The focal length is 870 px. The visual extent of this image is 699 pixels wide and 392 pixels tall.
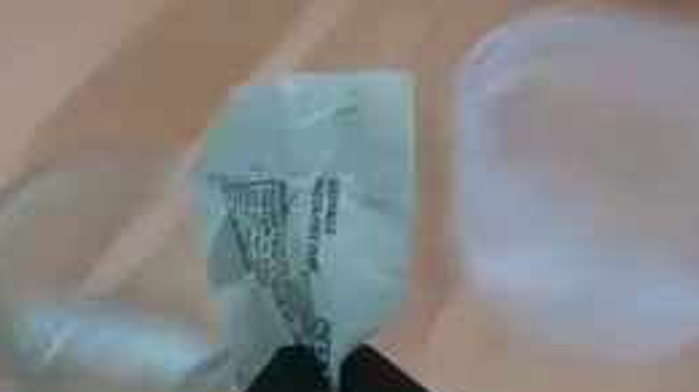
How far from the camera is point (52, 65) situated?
11.29 inches

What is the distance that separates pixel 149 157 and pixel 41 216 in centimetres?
4.1

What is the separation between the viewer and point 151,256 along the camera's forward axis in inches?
9.48

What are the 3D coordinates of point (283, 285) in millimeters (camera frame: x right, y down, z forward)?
(-8, 11, 102)

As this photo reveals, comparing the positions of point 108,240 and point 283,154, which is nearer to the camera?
point 283,154

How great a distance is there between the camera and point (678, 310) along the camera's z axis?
237mm

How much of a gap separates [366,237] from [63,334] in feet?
0.459

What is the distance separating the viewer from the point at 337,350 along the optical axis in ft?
0.324

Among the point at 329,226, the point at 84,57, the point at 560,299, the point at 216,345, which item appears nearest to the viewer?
the point at 329,226

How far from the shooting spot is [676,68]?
284mm

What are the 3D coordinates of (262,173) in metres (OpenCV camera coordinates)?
(-0.011, -0.003, 0.105)

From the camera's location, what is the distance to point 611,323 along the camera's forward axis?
0.255 m

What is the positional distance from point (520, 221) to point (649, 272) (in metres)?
0.041

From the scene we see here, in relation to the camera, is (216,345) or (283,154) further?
(216,345)

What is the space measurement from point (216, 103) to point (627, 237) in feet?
0.453

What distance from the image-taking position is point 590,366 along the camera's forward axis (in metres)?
0.251

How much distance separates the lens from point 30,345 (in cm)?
21.3

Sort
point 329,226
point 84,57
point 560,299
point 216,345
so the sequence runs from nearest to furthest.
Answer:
point 329,226 → point 216,345 → point 560,299 → point 84,57

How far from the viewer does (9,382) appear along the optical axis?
204 millimetres

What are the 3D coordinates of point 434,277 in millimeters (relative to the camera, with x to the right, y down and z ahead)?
(23, 24, 260)

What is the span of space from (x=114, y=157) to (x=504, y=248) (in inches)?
4.79
